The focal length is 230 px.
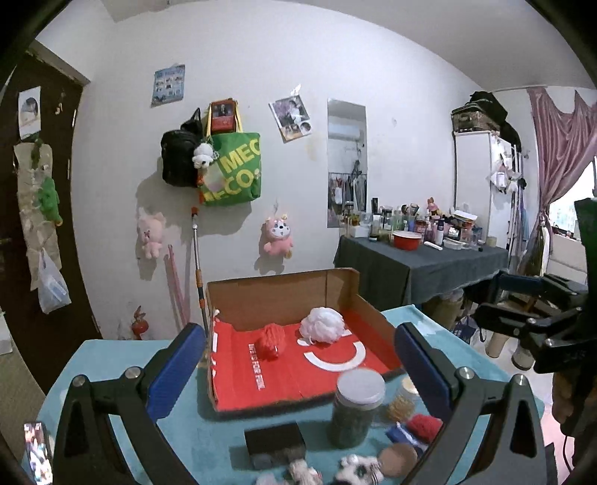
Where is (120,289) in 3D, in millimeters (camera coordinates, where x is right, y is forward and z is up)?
(-1178, 1162, -201)

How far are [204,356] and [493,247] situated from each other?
1.89 m

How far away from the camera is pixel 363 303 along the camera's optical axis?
0.52 metres

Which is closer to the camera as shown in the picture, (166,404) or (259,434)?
(166,404)

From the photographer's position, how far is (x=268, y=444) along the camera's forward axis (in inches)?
7.83

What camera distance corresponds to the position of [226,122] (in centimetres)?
100.6

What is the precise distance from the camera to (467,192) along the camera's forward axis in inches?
61.02

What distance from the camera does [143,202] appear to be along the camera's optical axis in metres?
1.09

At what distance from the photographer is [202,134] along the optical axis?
0.99 metres

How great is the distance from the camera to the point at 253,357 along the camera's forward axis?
438 mm

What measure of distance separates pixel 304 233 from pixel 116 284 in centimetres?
130.8

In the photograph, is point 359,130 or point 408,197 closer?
point 359,130

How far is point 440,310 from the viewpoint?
4.229 ft

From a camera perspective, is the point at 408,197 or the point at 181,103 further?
the point at 408,197

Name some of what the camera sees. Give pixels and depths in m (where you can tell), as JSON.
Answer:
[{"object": "red yarn ball", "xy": [272, 341], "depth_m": 0.428}, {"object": "black box", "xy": [274, 444], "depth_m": 0.200}, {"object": "white mesh pouf", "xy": [322, 324]}, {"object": "open cardboard box", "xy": [280, 294], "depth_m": 0.531}, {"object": "teal-covered table", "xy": [112, 358]}]

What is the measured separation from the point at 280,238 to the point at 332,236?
1.256 feet

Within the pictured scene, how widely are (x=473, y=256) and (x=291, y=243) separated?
1.11 m

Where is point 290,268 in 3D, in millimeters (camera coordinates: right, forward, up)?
(-54, 1464, -60)
